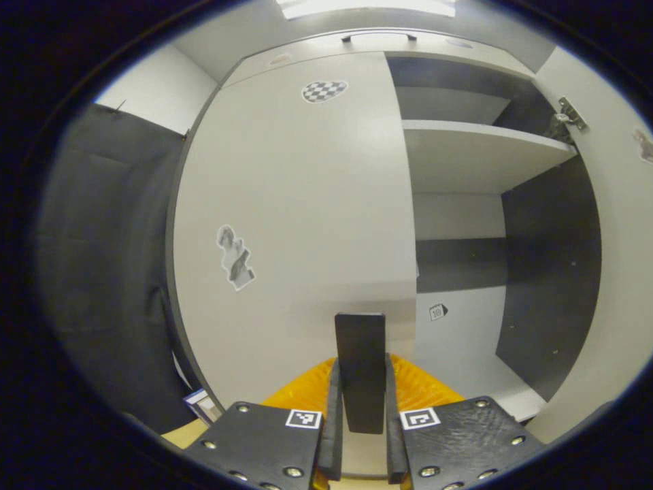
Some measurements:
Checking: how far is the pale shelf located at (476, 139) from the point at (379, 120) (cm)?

12.2 cm.

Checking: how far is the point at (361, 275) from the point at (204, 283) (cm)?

16.0 cm.

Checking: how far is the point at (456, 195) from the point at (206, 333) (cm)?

51.8 cm.

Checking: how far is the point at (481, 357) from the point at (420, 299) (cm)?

25.4 cm.

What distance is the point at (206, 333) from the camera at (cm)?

19.5 cm.

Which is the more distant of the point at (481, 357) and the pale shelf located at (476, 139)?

The point at (481, 357).

